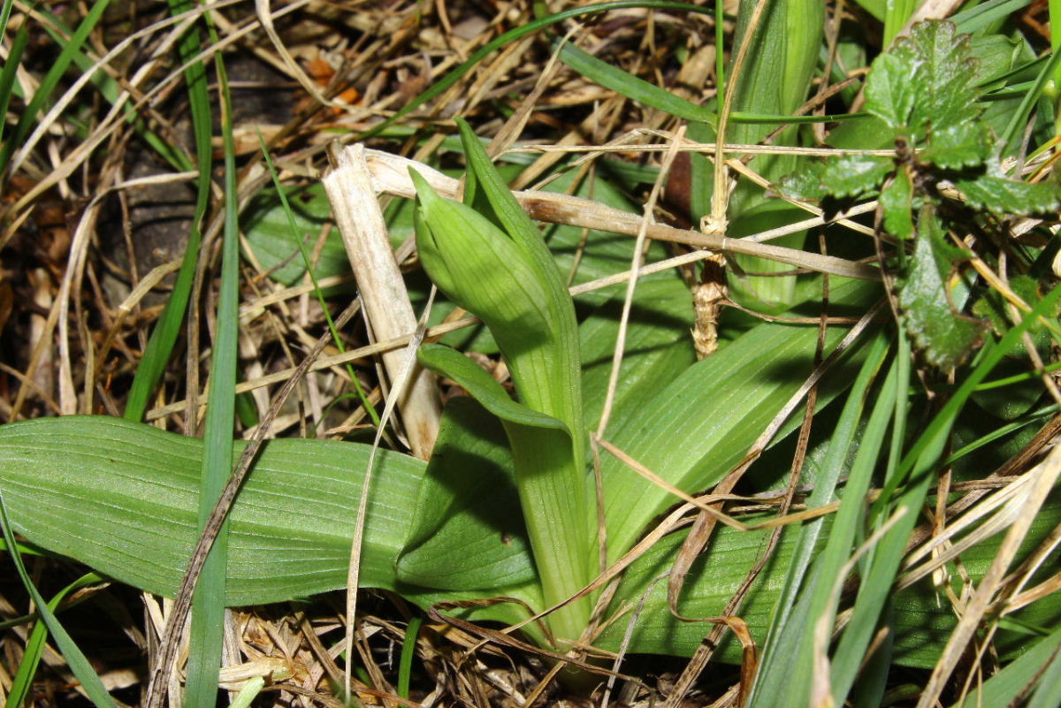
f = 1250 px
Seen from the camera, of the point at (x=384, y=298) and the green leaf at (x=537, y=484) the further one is the point at (x=384, y=298).
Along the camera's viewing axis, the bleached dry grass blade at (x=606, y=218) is 7.2 in out.
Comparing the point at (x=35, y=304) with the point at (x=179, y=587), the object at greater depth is the point at (x=35, y=304).
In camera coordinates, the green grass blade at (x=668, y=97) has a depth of 7.8 in.
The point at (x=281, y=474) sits 7.3 in from the camera.
